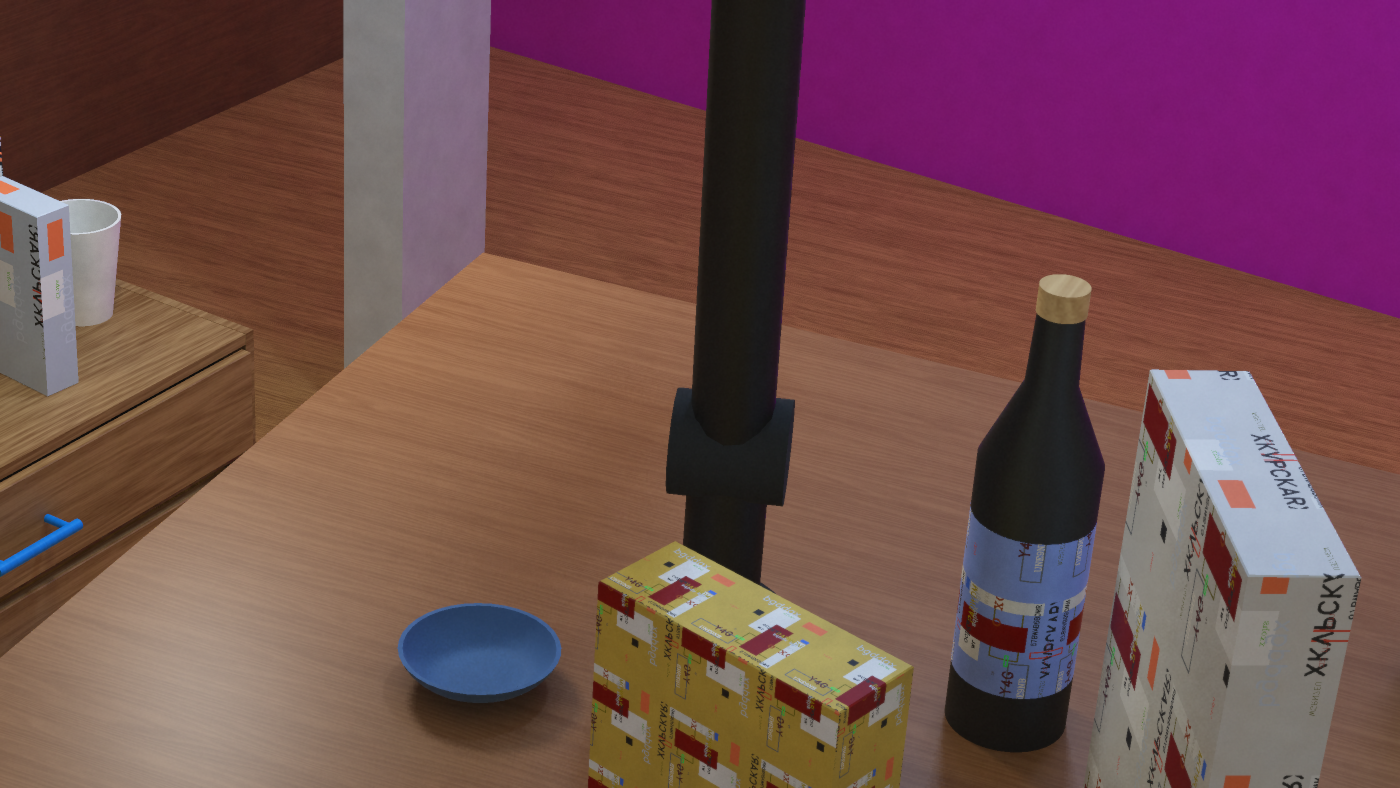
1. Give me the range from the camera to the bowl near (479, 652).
1.71 meters.
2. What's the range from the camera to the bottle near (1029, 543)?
1.59 meters.
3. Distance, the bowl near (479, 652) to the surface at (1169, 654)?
0.48 meters.
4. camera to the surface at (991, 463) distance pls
1.59 meters.
